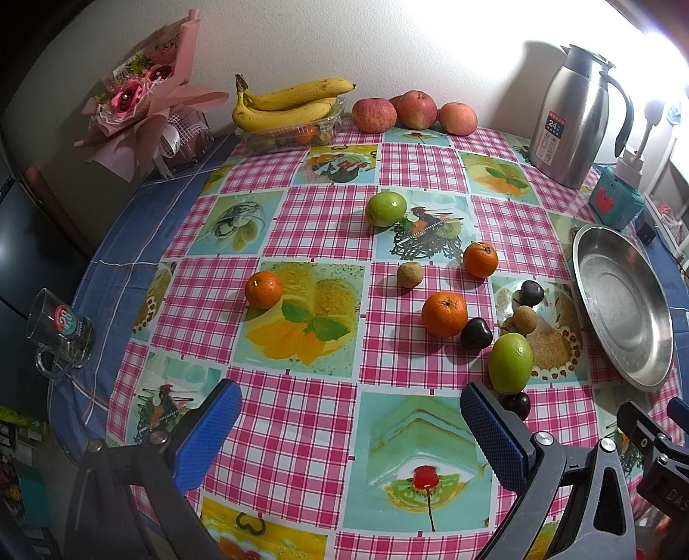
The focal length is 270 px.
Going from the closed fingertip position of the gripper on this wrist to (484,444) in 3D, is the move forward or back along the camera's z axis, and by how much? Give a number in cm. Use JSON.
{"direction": "back", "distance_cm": 5.1}

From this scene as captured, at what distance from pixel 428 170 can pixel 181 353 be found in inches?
15.35

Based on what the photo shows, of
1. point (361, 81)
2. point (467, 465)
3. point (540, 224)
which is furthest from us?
point (361, 81)

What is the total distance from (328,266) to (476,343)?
16.2 cm

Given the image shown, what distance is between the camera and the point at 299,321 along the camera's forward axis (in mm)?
244

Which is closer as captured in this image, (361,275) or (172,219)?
(361,275)

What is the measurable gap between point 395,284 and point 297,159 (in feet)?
0.91

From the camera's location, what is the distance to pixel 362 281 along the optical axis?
259 mm

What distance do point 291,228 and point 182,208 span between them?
229 millimetres

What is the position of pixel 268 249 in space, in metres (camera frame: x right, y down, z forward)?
(-0.092, -0.062, 0.289)

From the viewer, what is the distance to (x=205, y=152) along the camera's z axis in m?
0.46

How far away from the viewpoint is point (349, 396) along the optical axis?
20.7 cm

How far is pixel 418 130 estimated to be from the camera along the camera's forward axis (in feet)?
1.33

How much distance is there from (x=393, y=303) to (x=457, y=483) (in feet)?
0.56

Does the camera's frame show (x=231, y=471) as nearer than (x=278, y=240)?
Yes

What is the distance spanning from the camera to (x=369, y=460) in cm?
17.7

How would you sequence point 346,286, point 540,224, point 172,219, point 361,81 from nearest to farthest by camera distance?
point 346,286
point 540,224
point 172,219
point 361,81

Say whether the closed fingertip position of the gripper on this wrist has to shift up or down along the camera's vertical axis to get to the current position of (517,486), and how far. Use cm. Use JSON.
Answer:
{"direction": "down", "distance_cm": 2.1}

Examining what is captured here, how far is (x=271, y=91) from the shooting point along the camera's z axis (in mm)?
395

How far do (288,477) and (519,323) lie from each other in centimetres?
23.8

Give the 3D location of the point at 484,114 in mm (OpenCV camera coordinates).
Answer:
(276, -385, 384)

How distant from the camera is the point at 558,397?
18.1 centimetres

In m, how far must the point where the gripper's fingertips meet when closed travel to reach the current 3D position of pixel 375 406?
0.09

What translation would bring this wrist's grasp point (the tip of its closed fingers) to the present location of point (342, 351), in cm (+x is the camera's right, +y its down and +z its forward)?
(-0.5, 0.7, 9.6)

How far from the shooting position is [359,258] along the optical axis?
0.27 m

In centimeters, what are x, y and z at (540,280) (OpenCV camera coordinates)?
(21.4, -2.6, 24.0)

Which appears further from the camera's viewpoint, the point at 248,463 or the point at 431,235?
the point at 431,235
